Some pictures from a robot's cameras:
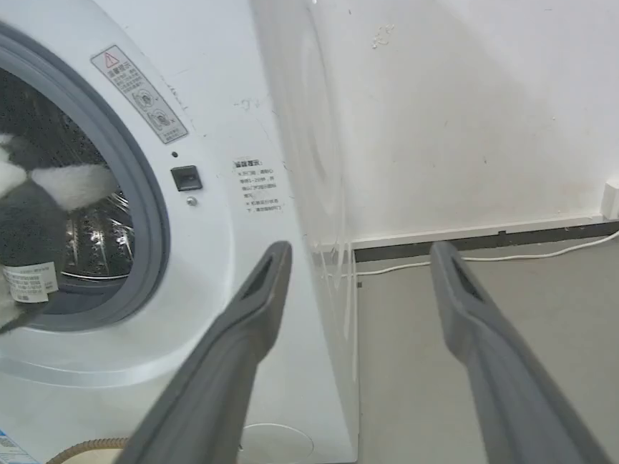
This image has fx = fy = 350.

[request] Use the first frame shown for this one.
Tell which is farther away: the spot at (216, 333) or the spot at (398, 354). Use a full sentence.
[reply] Seen from the camera, of the spot at (216, 333) and the spot at (398, 354) the further one is the spot at (398, 354).
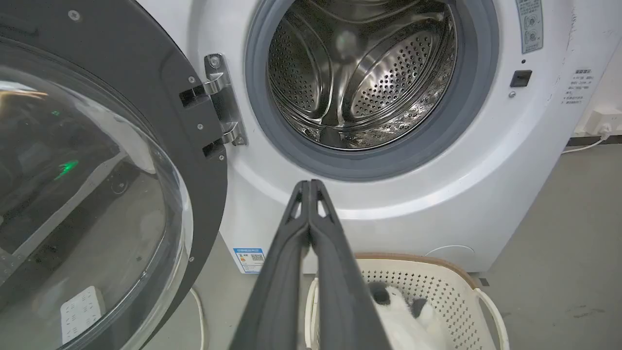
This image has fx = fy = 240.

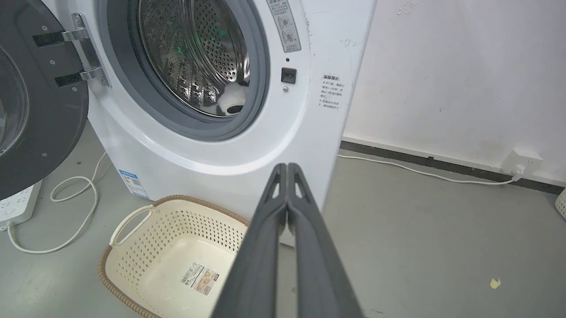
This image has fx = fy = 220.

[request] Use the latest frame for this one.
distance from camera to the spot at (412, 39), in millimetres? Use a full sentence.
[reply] From the lens, the spot at (412, 39) is about 684mm away.
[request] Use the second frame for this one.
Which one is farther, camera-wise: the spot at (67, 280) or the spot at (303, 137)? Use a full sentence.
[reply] Of the spot at (67, 280) and the spot at (303, 137), the one farther from the camera is the spot at (303, 137).
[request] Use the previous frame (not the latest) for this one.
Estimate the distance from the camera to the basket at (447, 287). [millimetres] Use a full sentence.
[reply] The basket at (447, 287) is at a depth of 488mm.
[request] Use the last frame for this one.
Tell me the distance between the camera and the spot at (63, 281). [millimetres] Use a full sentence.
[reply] The estimated depth of the spot at (63, 281) from the camera is 549mm.
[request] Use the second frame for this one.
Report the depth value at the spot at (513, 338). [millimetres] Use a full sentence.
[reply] The spot at (513, 338) appears at a camera distance of 488mm.
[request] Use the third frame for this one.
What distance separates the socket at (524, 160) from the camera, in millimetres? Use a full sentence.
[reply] The socket at (524, 160) appears at a camera distance of 806mm.
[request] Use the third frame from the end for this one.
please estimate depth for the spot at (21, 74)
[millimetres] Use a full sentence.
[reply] The distance between the lens and the spot at (21, 74) is 320mm.
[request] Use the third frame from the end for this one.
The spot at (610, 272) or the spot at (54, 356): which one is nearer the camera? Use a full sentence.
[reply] Measured from the camera, the closer of the spot at (610, 272) and the spot at (54, 356) is the spot at (54, 356).
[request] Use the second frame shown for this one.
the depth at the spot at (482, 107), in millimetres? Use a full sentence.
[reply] The distance between the lens and the spot at (482, 107) is 358mm.
